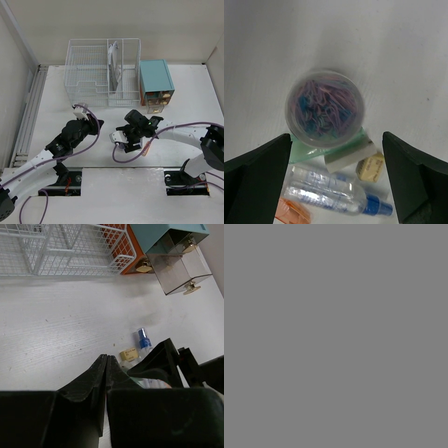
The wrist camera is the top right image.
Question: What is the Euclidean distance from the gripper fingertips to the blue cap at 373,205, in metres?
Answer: The blue cap at 373,205 is 0.107 m away.

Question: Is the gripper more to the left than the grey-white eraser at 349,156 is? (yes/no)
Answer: yes

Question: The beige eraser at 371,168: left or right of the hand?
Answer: Right for the beige eraser at 371,168.

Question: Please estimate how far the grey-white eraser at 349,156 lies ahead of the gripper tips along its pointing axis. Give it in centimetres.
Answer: 0.5 cm forward.

